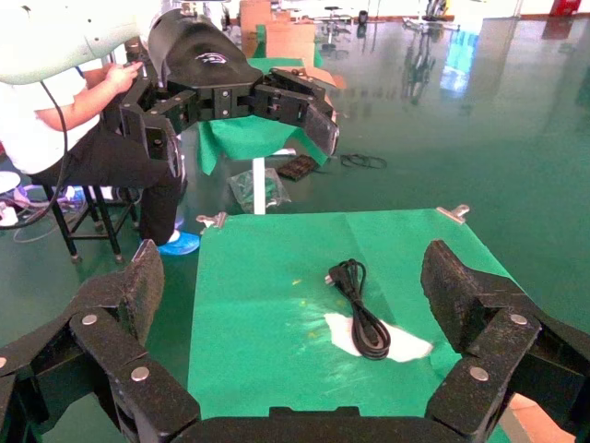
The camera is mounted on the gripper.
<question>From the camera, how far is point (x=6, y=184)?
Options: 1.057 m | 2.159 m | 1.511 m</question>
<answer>2.159 m</answer>
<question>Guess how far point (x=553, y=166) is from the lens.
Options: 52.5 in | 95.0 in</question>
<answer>95.0 in</answer>
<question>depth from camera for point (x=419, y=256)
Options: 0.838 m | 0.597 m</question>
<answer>0.838 m</answer>
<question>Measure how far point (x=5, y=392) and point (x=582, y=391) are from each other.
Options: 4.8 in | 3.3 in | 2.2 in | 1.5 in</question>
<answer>4.8 in</answer>
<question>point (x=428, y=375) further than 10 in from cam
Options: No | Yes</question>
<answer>Yes</answer>
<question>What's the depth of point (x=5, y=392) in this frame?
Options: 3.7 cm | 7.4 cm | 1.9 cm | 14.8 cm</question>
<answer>7.4 cm</answer>
